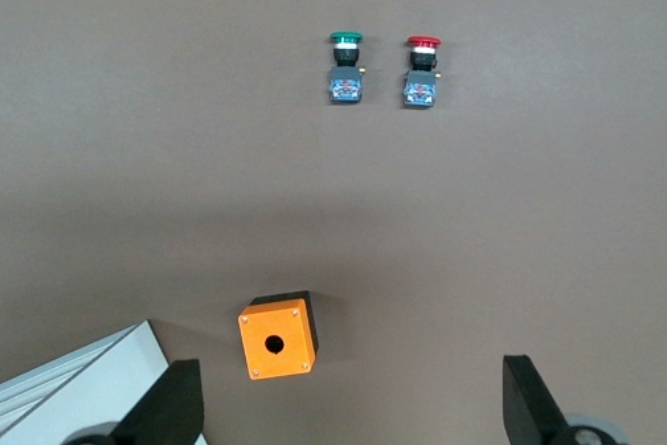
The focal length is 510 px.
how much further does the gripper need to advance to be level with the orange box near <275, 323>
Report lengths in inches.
15.9
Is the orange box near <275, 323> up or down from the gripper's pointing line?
down
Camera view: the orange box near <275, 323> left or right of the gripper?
left
